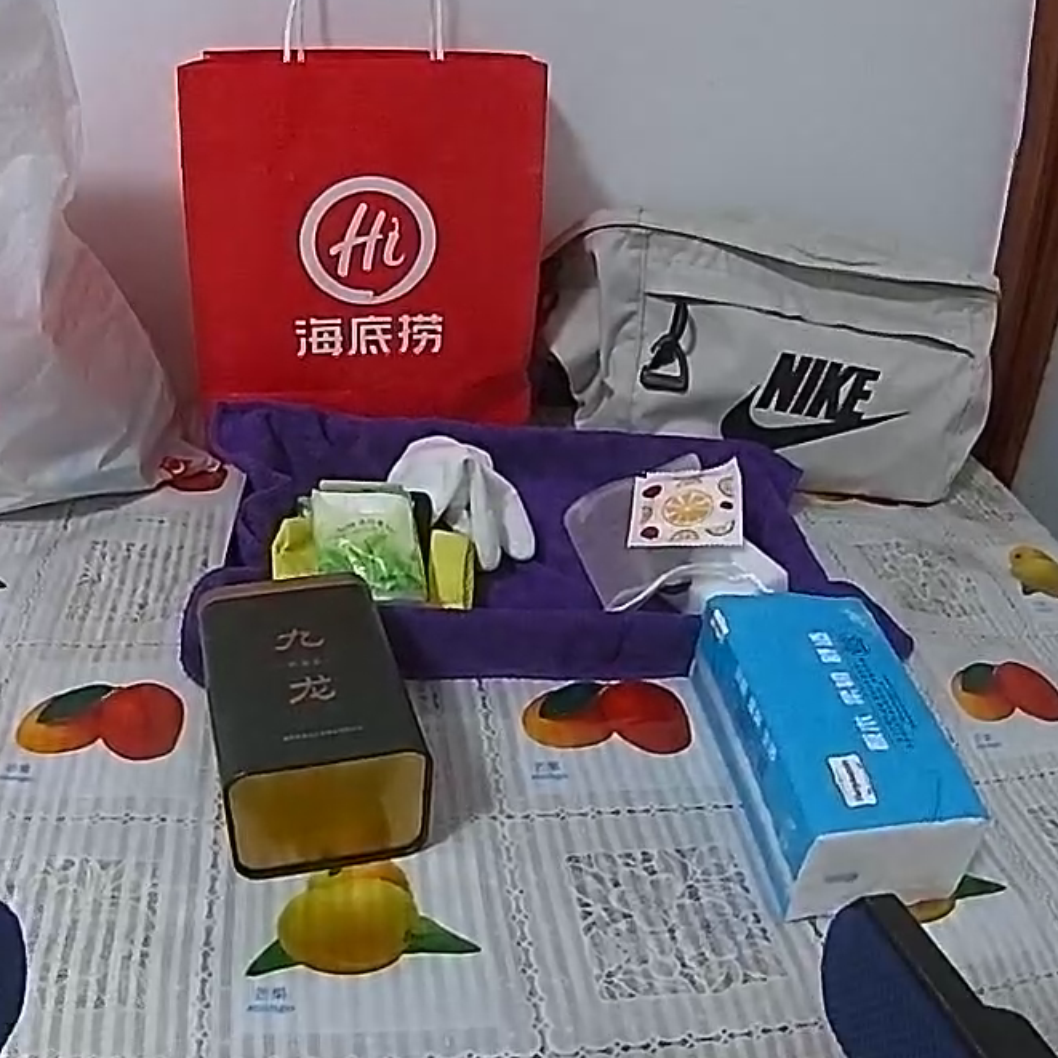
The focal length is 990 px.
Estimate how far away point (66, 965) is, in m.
0.346
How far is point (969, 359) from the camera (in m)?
0.641
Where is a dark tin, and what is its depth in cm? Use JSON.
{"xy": [312, 729], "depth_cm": 37.3}
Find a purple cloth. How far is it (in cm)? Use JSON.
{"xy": [520, 615], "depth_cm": 48.3}
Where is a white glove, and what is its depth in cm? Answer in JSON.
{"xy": [463, 490], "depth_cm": 54.2}
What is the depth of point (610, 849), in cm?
41.2
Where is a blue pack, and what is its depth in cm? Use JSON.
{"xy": [831, 753], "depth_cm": 37.8}
